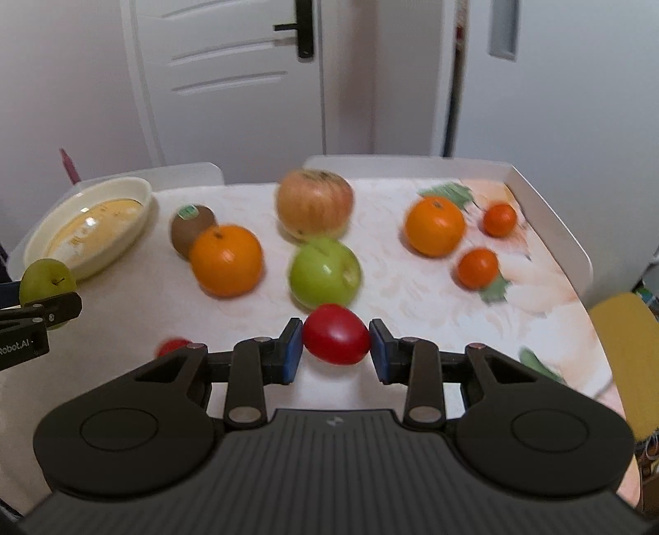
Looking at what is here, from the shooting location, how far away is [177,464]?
3.9 cm

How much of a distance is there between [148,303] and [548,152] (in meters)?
0.592

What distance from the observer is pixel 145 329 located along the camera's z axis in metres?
0.214

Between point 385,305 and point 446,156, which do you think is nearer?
point 385,305

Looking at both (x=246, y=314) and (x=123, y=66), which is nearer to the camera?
(x=246, y=314)

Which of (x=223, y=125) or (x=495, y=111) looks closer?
(x=495, y=111)

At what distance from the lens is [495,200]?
0.341 meters

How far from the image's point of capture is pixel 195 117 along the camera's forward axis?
111.6 cm

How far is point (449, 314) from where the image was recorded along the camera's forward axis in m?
0.224

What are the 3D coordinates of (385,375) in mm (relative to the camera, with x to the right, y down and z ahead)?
(18, 42, 99)

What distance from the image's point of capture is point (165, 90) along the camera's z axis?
3.353 ft

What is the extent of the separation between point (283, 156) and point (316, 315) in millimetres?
1225

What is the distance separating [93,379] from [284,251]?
0.686ft

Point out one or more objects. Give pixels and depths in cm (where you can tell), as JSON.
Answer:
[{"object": "yellow chair seat", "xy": [626, 350]}, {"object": "red oval tomato", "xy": [336, 333], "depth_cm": 12.9}]

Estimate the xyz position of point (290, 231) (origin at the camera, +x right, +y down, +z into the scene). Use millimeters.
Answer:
(-39, -21, 278)

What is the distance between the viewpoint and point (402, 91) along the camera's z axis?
0.572 m

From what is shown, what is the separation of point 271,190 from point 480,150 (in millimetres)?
314

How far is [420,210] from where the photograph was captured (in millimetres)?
264
